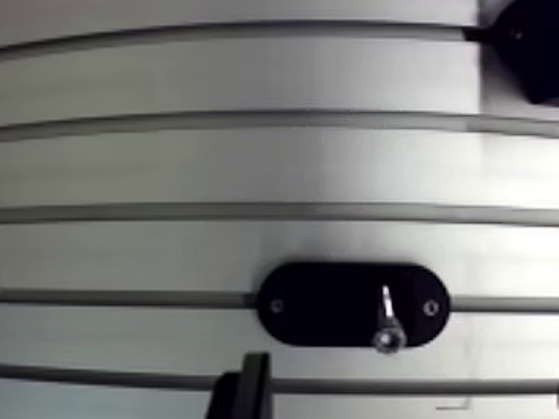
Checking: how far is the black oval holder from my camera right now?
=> Around 32.1 centimetres
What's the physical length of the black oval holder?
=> Around 10.7 centimetres
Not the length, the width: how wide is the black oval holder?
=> Around 4.5 centimetres
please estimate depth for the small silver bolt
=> Around 28.9 centimetres
